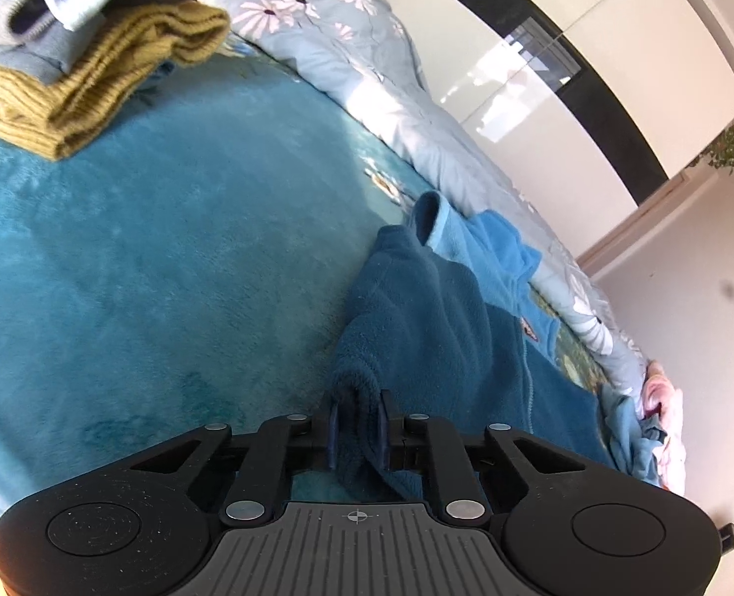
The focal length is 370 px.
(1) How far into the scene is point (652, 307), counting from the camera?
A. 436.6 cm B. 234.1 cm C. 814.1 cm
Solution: B
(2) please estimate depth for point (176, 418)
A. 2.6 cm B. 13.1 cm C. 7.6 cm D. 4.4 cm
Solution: B
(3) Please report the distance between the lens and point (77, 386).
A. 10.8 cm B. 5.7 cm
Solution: A
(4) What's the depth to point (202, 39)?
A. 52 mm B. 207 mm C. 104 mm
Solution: B
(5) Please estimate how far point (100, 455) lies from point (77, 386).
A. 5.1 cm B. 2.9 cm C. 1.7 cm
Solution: B
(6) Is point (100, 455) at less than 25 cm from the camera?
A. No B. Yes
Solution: B
